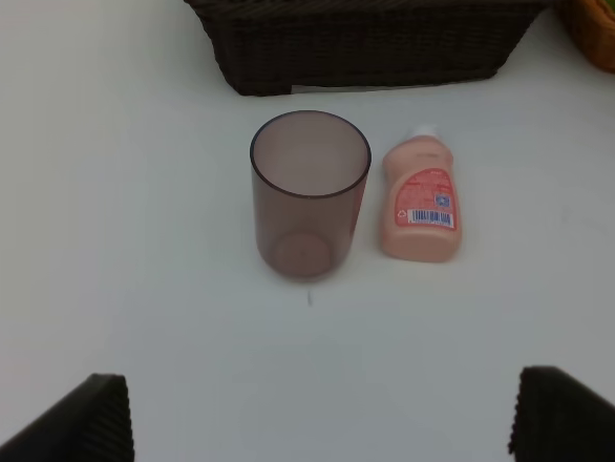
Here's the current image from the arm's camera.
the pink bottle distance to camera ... 16.9 in.
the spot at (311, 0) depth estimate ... 17.5 in.
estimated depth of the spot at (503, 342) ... 15.8 in.
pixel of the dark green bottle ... Not found.
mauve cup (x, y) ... (310, 195)
